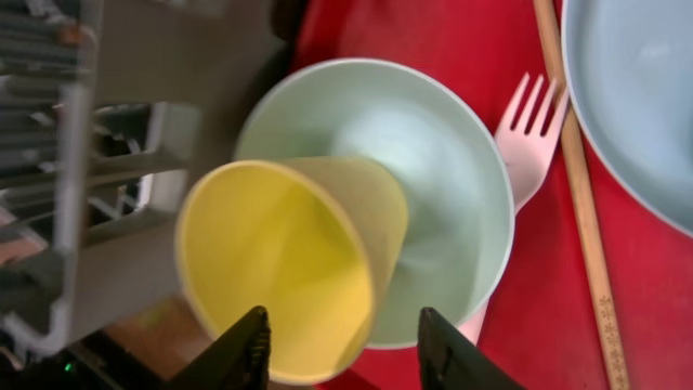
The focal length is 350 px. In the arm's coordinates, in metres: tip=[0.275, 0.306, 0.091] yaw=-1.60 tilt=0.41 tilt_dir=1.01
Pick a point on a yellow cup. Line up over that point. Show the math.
Yellow cup: pixel (288, 265)
Spot straight below the gripper: (402, 233)
Gap right in the picture ≈ -0.044 m
Gap up in the picture ≈ -0.010 m
Picture right, in the arm's axes = (cos(yaw), sin(yaw)) = (cos(-1.60), sin(-1.60)) = (-0.029, -1.000)
Picture up, in the arm's axes = (-sin(yaw), cos(yaw)) = (1.000, -0.029)
Move = gap right × picture right + gap up × picture up = -0.044 × (-0.029, -1.000) + (-0.010) × (1.000, -0.029) = (-0.009, 0.044) m
New position = tip + move = (0.275, 0.306) + (-0.009, 0.044) = (0.266, 0.350) m
Distance to move = √((-0.009)² + 0.044²) = 0.045 m
Lined up before moving (within 0.02 m)? 0.045 ≥ 0.02, so no
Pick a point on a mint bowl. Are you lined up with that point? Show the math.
Mint bowl: pixel (455, 185)
Spot straight below the gripper: (402, 233)
Gap right in the picture ≈ 0.022 m
Gap up in the picture ≈ 0.023 m
Picture right, in the arm's axes = (cos(yaw), sin(yaw)) = (cos(-1.60), sin(-1.60)) = (-0.029, -1.000)
Picture up, in the arm's axes = (-sin(yaw), cos(yaw)) = (1.000, -0.029)
Move = gap right × picture right + gap up × picture up = 0.022 × (-0.029, -1.000) + 0.023 × (1.000, -0.029) = (0.022, -0.023) m
New position = tip + move = (0.275, 0.306) + (0.022, -0.023) = (0.297, 0.283) m
Distance to move = √(0.022² + (-0.023)²) = 0.032 m
Lined up (within 0.02 m)? 0.032 ≥ 0.02, so no
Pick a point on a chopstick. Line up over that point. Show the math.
Chopstick: pixel (577, 185)
Spot straight below the gripper: (402, 233)
Gap right in the picture ≈ 0.071 m
Gap up in the picture ≈ 0.026 m
Picture right, in the arm's axes = (cos(yaw), sin(yaw)) = (cos(-1.60), sin(-1.60)) = (-0.029, -1.000)
Picture up, in the arm's axes = (-sin(yaw), cos(yaw)) = (1.000, -0.029)
Move = gap right × picture right + gap up × picture up = 0.071 × (-0.029, -1.000) + 0.026 × (1.000, -0.029) = (0.024, -0.072) m
New position = tip + move = (0.275, 0.306) + (0.024, -0.072) = (0.299, 0.234) m
Distance to move = √(0.024² + (-0.072)²) = 0.076 m
Lined up before moving (within 0.02 m)? 0.076 ≥ 0.02, so no
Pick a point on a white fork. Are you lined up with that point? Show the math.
White fork: pixel (532, 141)
Spot straight below the gripper: (402, 233)
Gap right in the picture ≈ 0.052 m
Gap up in the picture ≈ 0.045 m
Picture right, in the arm's axes = (cos(yaw), sin(yaw)) = (cos(-1.60), sin(-1.60)) = (-0.029, -1.000)
Picture up, in the arm's axes = (-sin(yaw), cos(yaw)) = (1.000, -0.029)
Move = gap right × picture right + gap up × picture up = 0.052 × (-0.029, -1.000) + 0.045 × (1.000, -0.029) = (0.043, -0.053) m
New position = tip + move = (0.275, 0.306) + (0.043, -0.053) = (0.318, 0.253) m
Distance to move = √(0.043² + (-0.053)²) = 0.068 m
Lined up (within 0.02 m)? 0.068 ≥ 0.02, so no
